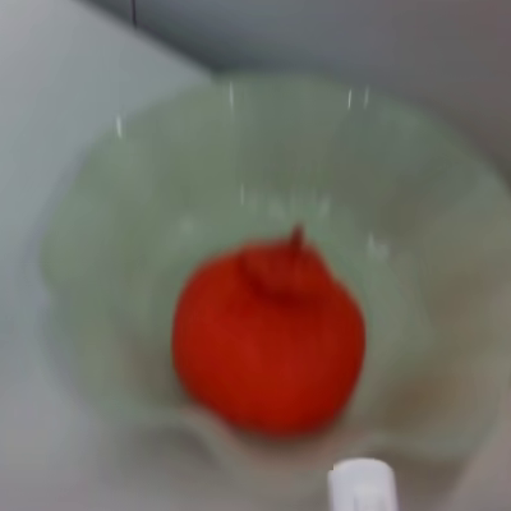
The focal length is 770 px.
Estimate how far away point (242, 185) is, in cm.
41.5
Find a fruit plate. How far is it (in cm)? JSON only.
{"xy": [244, 159], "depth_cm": 41.0}
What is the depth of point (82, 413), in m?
0.348
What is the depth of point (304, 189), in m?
0.415
